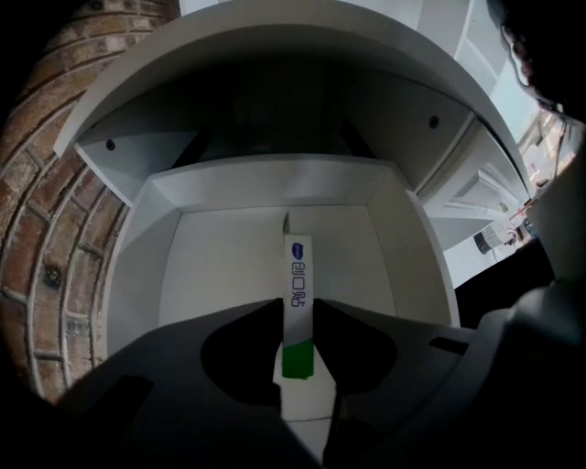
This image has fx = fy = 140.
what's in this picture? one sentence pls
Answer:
A dark gripper is holding a slim white and green package over an open, white drawer beside a brick wall.
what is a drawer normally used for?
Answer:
Storing things inside furniture so they can be slid out when needed.
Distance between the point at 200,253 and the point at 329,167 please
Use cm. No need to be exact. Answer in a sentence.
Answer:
Between the point at 200,253 and the point at 329,167, the distance is 19cm.
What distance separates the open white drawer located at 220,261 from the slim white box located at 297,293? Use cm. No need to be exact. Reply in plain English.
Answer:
Straight-line distance, the open white drawer located at 220,261 to the slim white box located at 297,293: 11cm.
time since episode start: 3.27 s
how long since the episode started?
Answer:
3.27 s
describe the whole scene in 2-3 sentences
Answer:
Wide-angle wrist view looking down into a white drawer pulled out of a cabinet, with a brick wall on the left. The gripper's dark fingers hold a narrow white package with a green end and blue markings. The right side shows more white cabinetry and some clutter in the background.
